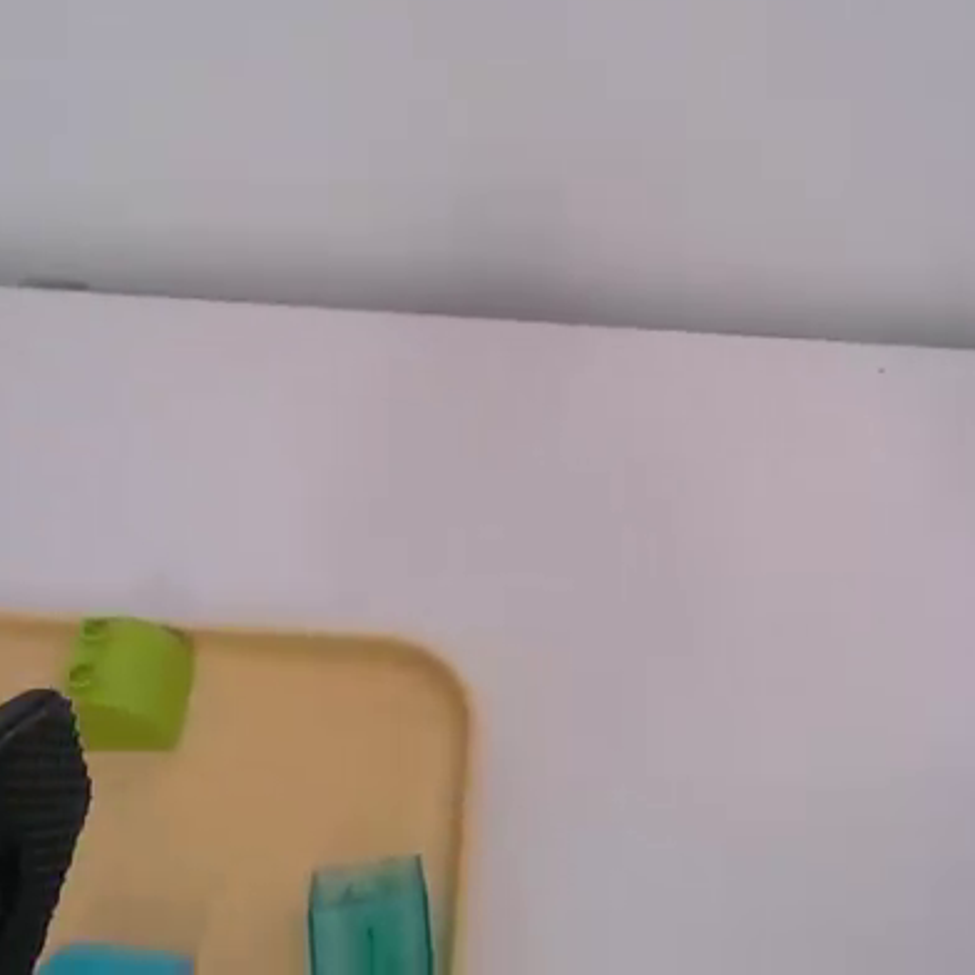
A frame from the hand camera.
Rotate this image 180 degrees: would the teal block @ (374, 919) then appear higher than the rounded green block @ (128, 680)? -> Yes.
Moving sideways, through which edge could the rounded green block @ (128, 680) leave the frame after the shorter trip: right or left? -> Left.
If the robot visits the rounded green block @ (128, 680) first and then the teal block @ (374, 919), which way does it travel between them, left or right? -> Right.
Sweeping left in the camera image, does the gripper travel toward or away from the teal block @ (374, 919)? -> Toward.
